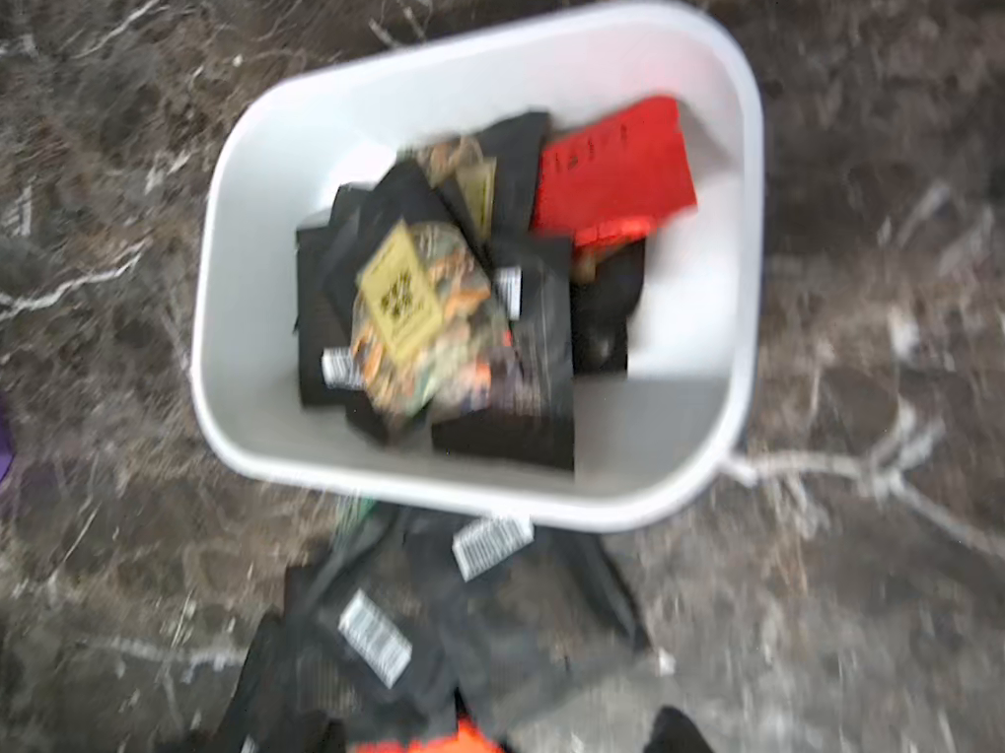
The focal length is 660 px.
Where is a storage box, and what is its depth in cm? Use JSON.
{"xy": [323, 134], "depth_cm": 32.1}
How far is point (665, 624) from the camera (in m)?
0.260
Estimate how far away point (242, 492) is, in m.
0.374
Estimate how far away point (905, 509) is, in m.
0.227
